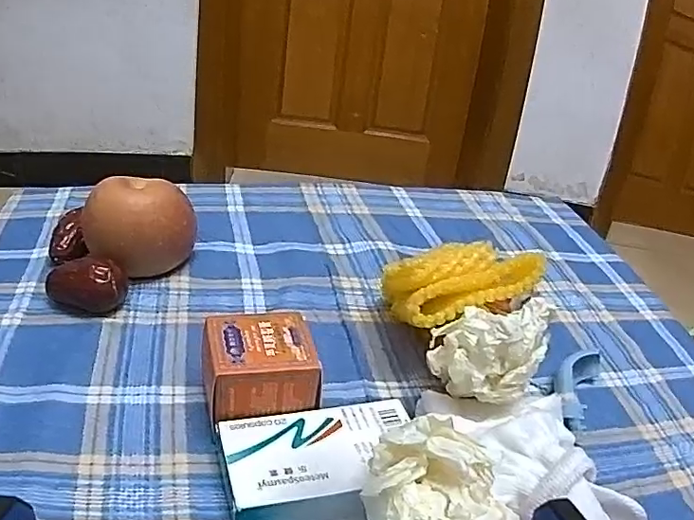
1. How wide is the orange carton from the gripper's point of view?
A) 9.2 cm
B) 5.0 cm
B) 5.0 cm
